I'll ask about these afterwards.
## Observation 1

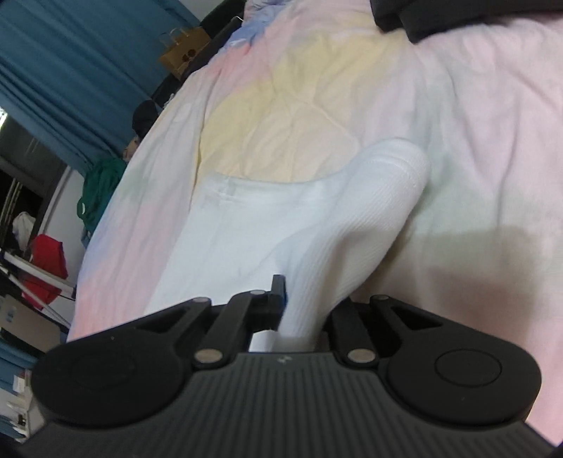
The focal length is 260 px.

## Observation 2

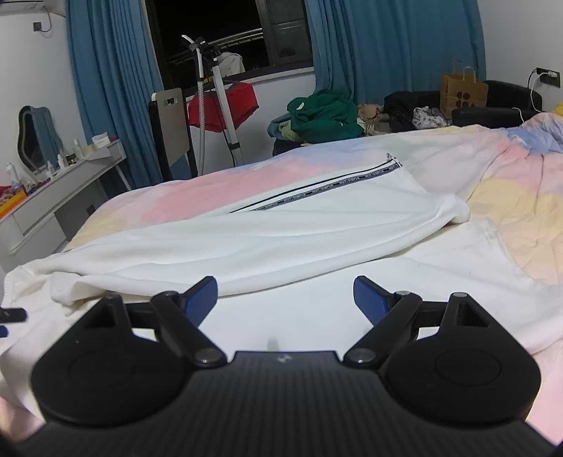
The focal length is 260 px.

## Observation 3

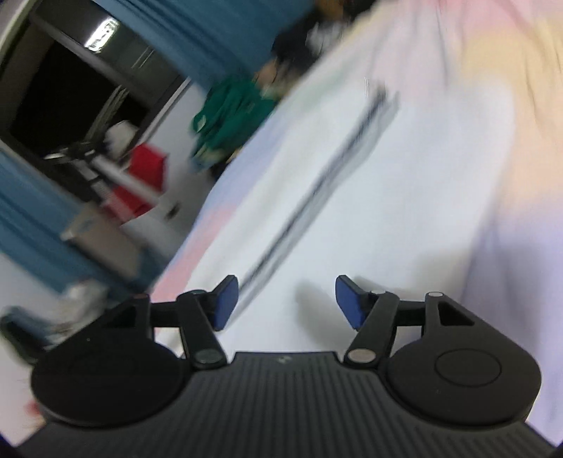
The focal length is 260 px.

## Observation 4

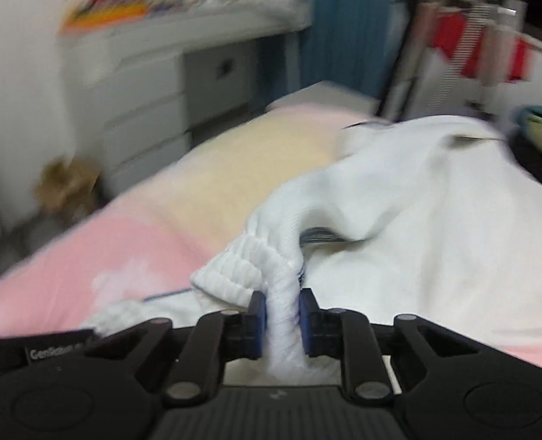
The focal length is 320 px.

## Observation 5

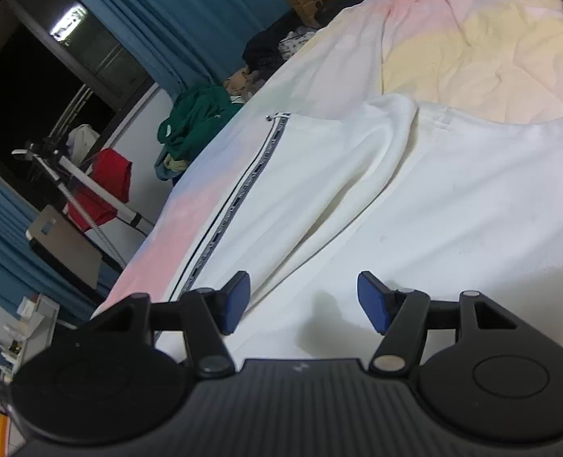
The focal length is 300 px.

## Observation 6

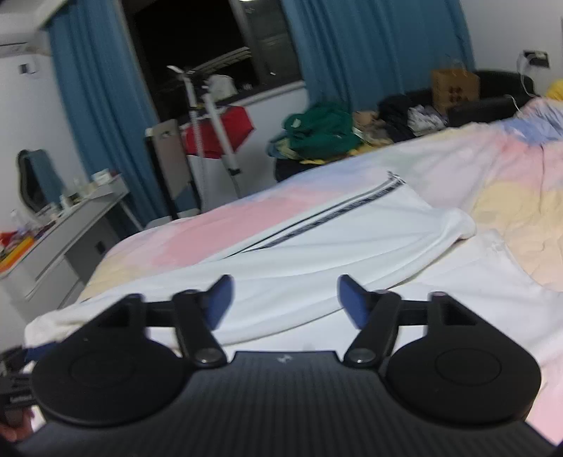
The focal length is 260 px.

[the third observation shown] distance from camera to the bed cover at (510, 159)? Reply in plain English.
Relative to the camera, the bed cover at (510, 159) sits at a depth of 148 millimeters.

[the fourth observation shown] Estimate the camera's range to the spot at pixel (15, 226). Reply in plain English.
As far as I can tell, the spot at pixel (15, 226) is 1191 millimeters from the camera.

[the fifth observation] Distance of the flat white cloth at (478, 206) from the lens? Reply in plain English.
The image puts the flat white cloth at (478, 206) at a depth of 180 millimeters.

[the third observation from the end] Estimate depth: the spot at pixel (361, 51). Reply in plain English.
Seen from the camera, the spot at pixel (361, 51) lies at a depth of 1554 millimeters.

